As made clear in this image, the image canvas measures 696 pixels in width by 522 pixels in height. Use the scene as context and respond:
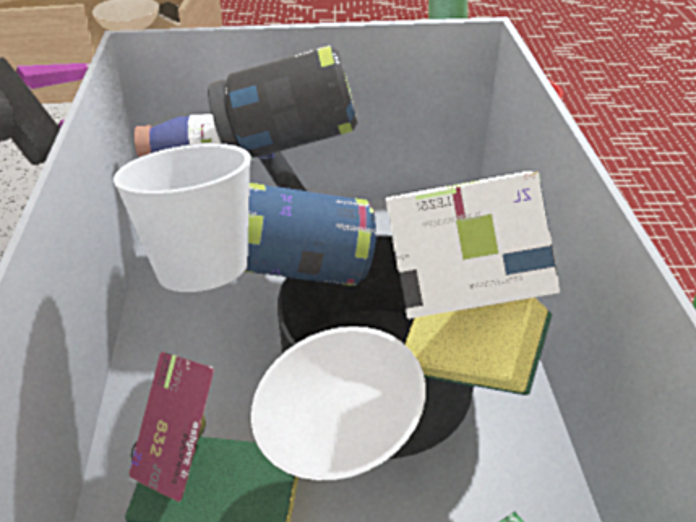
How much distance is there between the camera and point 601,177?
508 millimetres

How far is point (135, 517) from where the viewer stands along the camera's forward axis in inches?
20.31

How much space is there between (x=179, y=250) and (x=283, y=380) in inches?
4.75

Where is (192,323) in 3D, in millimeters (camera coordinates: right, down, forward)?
(-150, 60, 697)

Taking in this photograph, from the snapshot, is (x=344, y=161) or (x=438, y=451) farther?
(x=344, y=161)

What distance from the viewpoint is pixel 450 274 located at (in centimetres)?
46.6

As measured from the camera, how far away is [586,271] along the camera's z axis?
54.5 centimetres

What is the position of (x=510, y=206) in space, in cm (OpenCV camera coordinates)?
(10.3, -3.5, 46.0)

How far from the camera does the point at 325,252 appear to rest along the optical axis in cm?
56.2

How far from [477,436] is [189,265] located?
28.3 centimetres

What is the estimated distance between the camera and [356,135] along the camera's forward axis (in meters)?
0.79

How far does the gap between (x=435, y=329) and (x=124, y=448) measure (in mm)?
277

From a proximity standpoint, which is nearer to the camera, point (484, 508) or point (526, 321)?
point (526, 321)

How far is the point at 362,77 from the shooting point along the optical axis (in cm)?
74.2

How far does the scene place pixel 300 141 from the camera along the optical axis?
617 mm

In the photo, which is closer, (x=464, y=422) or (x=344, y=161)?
(x=464, y=422)

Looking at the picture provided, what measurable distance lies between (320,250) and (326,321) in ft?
0.49

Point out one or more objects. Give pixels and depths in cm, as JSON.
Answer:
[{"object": "jar", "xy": [309, 235], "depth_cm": 55.7}, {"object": "sponge", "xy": [221, 503], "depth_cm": 52.5}, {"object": "bowl", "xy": [338, 404], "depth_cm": 51.1}, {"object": "box", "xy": [472, 245], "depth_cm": 46.3}]
